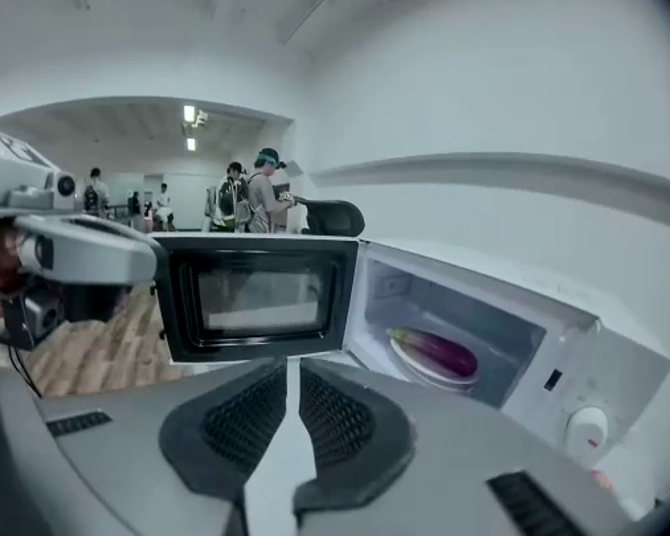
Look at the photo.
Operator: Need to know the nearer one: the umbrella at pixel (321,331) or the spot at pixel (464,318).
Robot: no umbrella in this image
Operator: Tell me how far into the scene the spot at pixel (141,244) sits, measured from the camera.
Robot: 86 millimeters
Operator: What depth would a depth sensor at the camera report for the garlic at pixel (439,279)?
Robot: not in frame
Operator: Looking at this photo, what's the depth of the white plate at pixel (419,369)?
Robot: 324 millimeters
